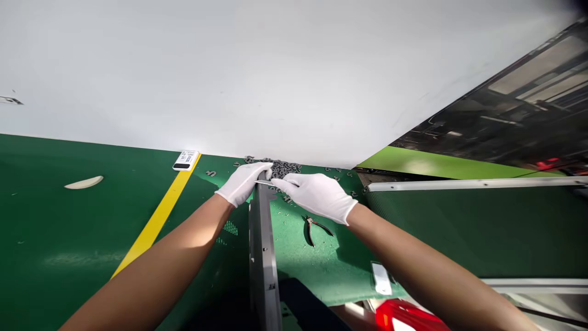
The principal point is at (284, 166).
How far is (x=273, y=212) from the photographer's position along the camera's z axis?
24.83 inches

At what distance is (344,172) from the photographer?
91.1cm

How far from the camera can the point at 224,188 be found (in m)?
0.28

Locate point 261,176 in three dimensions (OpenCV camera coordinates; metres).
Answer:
(-0.048, 0.027, 0.300)

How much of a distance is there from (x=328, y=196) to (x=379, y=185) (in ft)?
2.13

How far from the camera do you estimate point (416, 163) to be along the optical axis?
56.46 inches

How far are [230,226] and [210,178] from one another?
290 mm

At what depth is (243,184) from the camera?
278mm

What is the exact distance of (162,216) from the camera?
20.37 inches

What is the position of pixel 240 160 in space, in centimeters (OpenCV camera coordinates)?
(-23.8, -3.8, 77.0)

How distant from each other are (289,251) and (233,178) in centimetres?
47.6

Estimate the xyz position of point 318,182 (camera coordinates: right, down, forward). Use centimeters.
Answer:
(5.5, 3.5, 24.1)

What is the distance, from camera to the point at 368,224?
0.677 ft

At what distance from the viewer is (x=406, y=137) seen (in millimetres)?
1329

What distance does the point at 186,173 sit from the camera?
0.64m

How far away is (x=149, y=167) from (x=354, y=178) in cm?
106.3

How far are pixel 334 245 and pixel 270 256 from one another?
1.728 feet

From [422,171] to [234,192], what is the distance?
6.570ft
